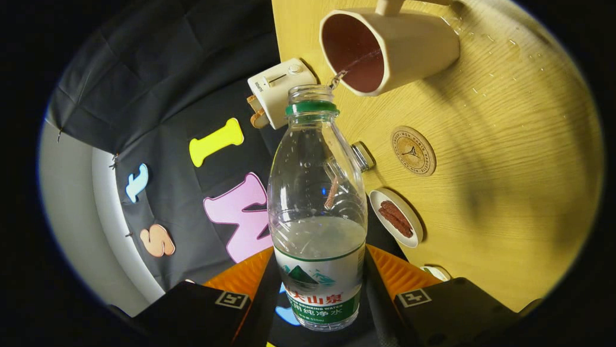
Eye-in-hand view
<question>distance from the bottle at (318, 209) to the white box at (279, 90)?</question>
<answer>That's roughly 40.7 cm.</answer>
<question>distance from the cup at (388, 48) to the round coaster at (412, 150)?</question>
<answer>That's roughly 23.1 cm.</answer>
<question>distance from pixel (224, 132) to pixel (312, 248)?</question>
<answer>That's roughly 85.9 cm.</answer>
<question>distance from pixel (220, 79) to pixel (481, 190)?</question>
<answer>That's roughly 115.6 cm.</answer>
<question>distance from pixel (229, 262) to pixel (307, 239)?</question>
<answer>That's roughly 77.7 cm.</answer>
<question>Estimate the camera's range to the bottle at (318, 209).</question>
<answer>About 10.0 cm.</answer>
